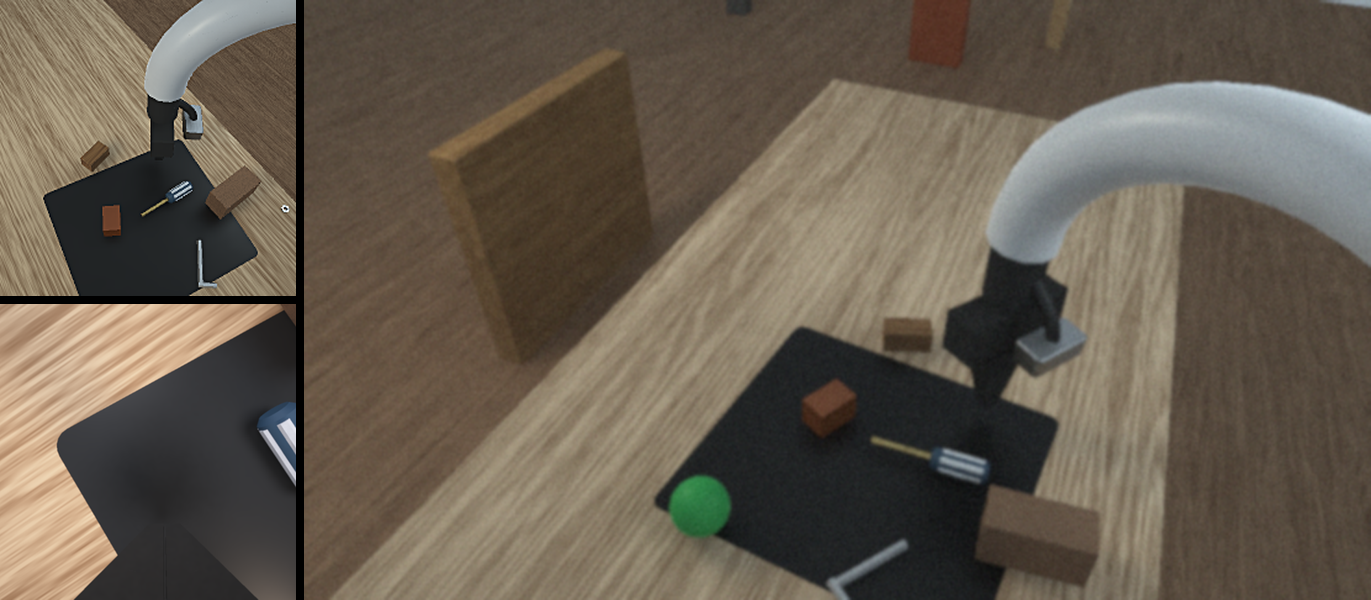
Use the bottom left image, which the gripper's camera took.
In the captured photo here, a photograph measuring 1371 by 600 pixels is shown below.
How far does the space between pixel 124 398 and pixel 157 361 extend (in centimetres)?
2.7

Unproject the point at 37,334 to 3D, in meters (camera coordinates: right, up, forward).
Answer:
(-0.060, 0.064, 0.120)

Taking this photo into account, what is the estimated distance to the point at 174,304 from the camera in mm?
115

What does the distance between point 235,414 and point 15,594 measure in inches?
6.57

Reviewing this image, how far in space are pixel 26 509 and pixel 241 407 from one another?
0.14 meters

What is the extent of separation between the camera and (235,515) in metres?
0.12

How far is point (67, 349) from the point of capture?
0.12 meters

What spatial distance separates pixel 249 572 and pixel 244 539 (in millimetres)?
21

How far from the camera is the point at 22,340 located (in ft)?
0.40

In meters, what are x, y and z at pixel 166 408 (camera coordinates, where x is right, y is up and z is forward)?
(0.011, 0.025, 0.119)

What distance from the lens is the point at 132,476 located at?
12.3cm

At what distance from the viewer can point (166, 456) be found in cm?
12.1

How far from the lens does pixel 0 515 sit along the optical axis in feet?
0.42

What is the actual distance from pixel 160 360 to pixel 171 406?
26 millimetres

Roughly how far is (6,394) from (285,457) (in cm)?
15.3

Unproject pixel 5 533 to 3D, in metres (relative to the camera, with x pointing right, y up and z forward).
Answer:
(-0.082, -0.047, 0.129)

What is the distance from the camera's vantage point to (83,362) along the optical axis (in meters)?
0.12

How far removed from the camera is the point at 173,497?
0.12 metres
